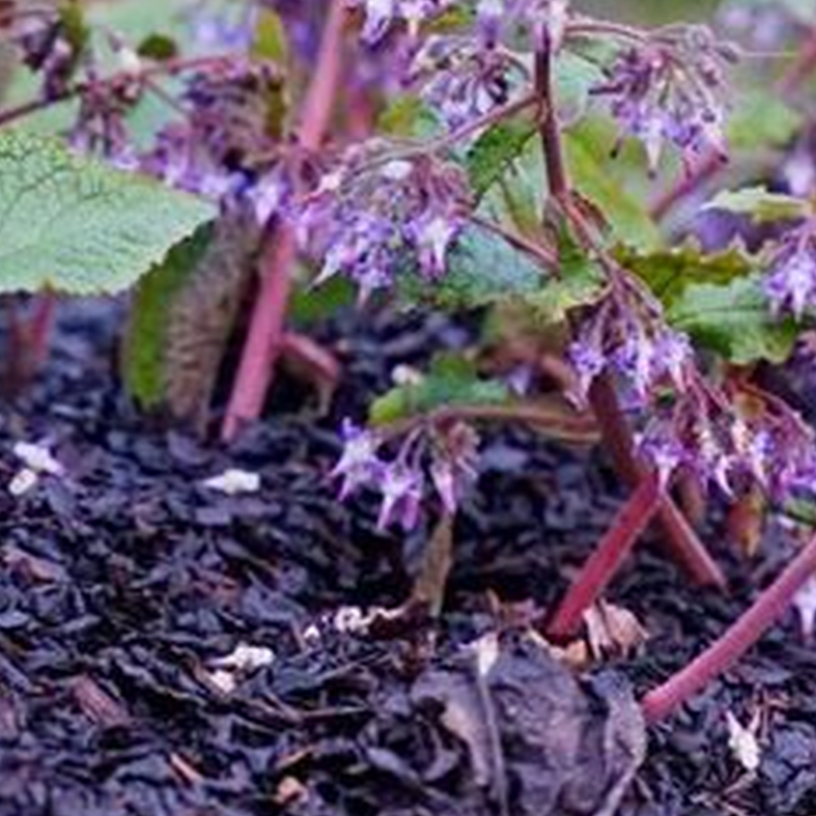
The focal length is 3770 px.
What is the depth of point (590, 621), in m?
1.008
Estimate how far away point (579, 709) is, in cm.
96.0
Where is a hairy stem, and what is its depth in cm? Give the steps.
Position in the image: (604, 390)
Edge pixels: (541, 47), (695, 579)
Size in pixels = sqrt((695 - 541)^2 + (579 - 47)^2) = 554 px
True size ≈ 15.6 cm
Depth = focal length * true size / size in pixels = 3770 * 15.6 / 554 = 106.2 cm
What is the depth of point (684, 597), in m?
1.066
